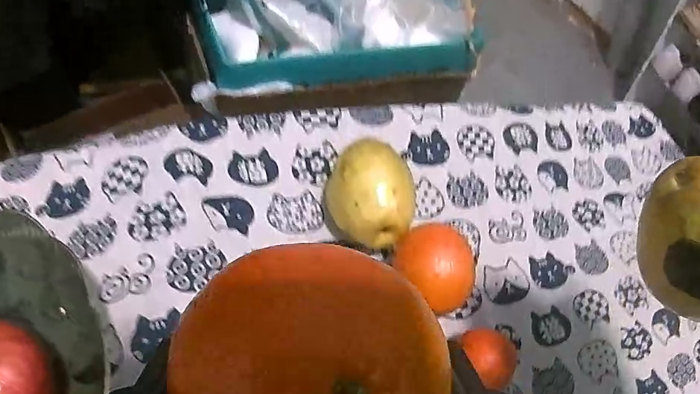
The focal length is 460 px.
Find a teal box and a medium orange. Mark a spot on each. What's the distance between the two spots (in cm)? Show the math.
Teal box: pixel (340, 67), depth ≈ 50.0 cm
Medium orange: pixel (435, 267), depth ≈ 27.2 cm
Gap in the image plane ≈ 21.0 cm
Depth gap = 50.0 − 27.2 = 22.8 cm
Distance = √(gap in the image plane² + depth gap²) = √(21.0² + 22.8²) = 31.0 cm
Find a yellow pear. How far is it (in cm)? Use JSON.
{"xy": [371, 192], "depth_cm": 29.2}
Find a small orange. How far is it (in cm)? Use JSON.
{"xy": [489, 356], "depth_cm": 25.8}
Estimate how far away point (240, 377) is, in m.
0.082
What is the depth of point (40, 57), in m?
0.477
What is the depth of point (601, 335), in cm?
31.2
